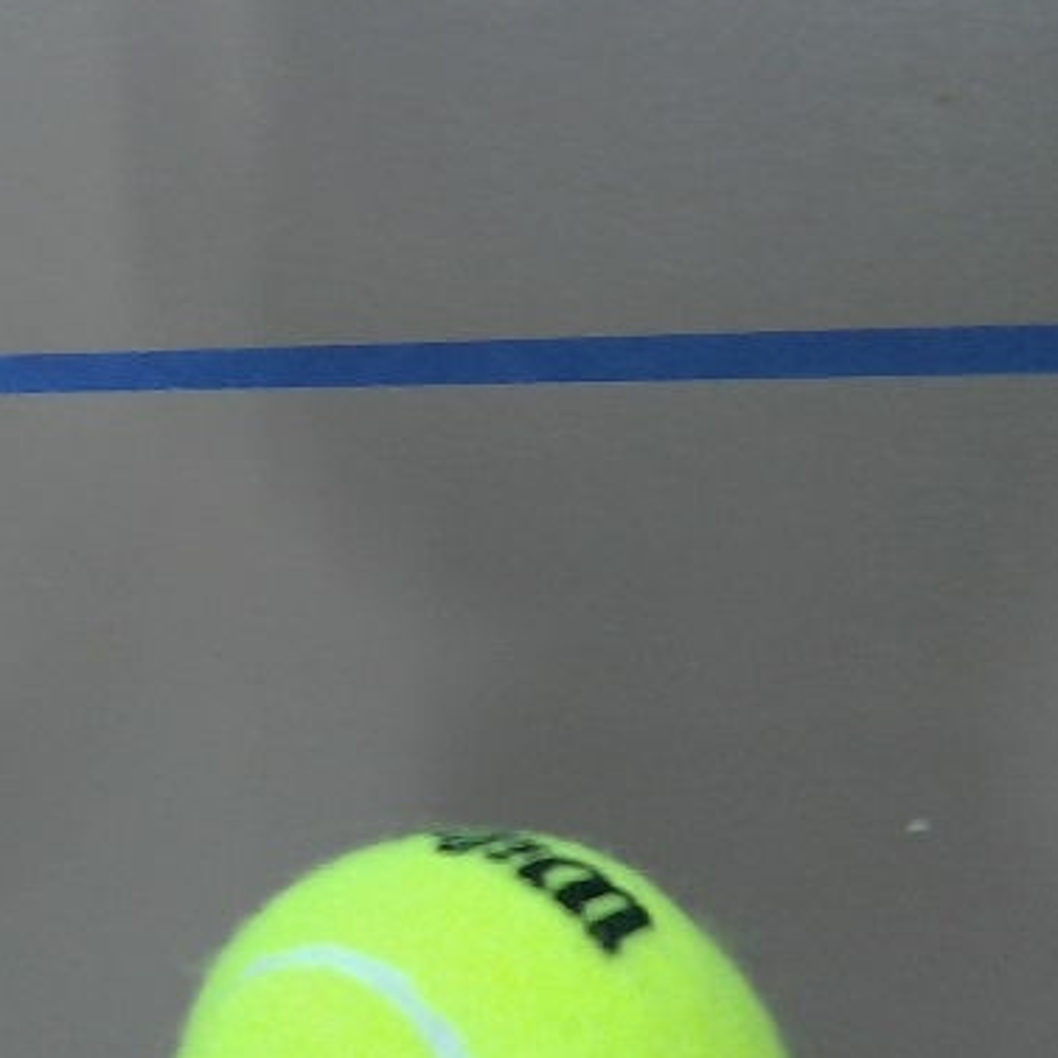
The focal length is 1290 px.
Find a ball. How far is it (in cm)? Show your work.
Location: (442, 969)
Edges: (211, 971), (736, 971)
Size in the image = 736 - 211 = 525 px
True size: about 5.4 cm
Distance = focal length * true size / size in the image = 1290 * 5.4 / 525 = 13.3 cm
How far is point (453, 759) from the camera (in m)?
0.303
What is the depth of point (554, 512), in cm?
29.5
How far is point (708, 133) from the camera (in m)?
0.283
